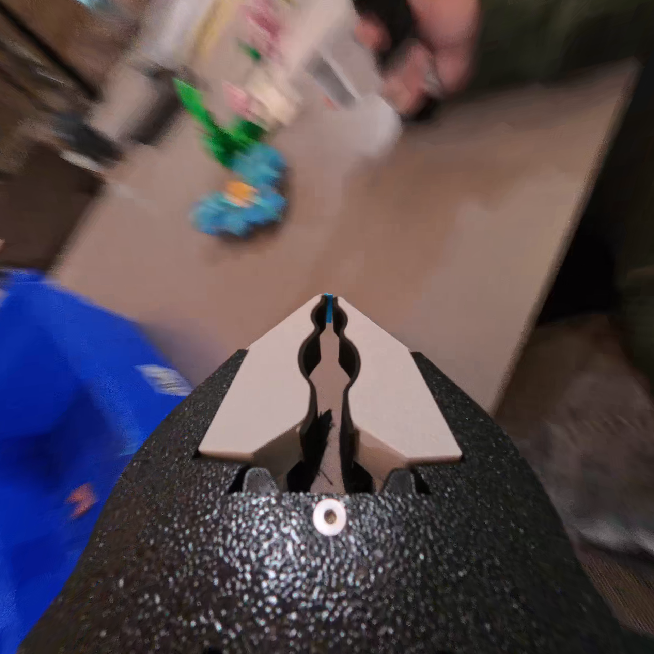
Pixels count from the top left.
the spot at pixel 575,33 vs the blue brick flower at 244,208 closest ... the spot at pixel 575,33
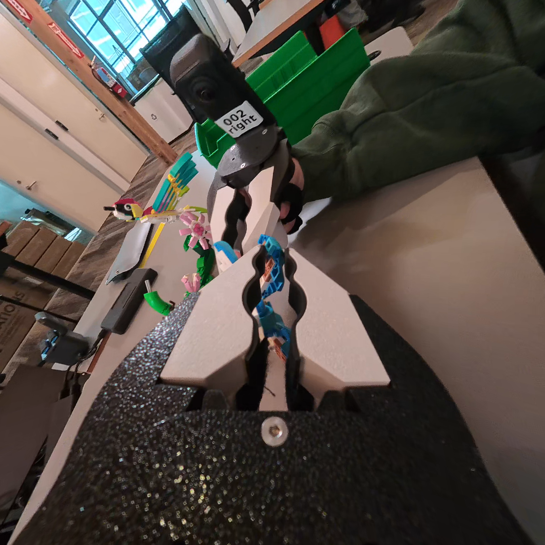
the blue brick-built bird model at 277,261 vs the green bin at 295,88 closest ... the blue brick-built bird model
